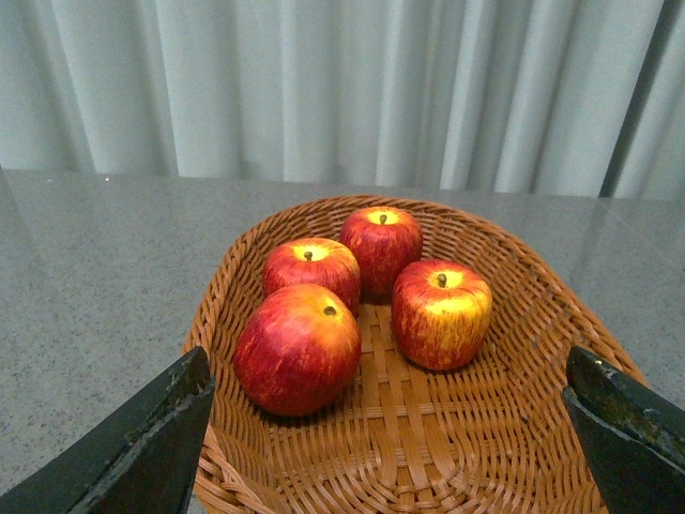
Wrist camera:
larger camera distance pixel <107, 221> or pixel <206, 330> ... pixel <107, 221>
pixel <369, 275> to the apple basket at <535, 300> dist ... 12.3 cm
